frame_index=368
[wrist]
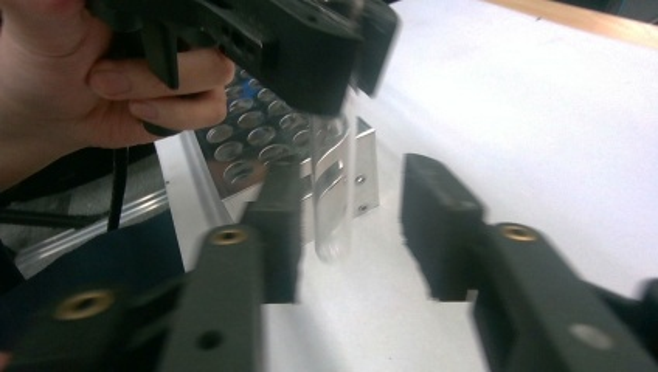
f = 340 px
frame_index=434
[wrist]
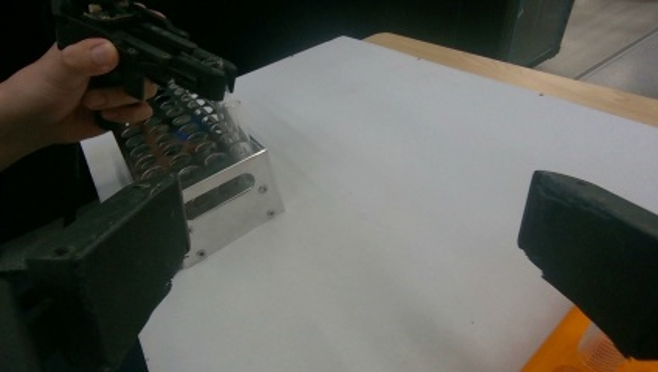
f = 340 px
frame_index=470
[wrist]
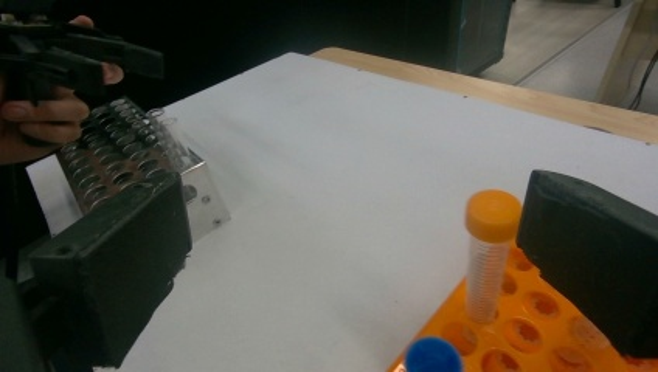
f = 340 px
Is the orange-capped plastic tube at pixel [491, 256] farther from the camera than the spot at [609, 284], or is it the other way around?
the orange-capped plastic tube at pixel [491, 256]
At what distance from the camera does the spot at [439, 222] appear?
11.9 inches
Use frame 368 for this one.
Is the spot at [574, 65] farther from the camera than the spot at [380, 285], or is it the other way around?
the spot at [574, 65]
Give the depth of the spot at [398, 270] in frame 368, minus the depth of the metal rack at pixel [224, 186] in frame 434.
-2.4 inches
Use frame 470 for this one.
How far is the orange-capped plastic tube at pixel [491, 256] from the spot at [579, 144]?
11.8 inches
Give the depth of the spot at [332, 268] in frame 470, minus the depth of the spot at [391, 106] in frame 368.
-2.7 inches
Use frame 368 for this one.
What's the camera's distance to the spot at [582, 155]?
10.4 inches
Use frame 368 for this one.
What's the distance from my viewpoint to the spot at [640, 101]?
11.7 inches
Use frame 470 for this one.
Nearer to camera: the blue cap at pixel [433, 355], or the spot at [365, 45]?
the blue cap at pixel [433, 355]
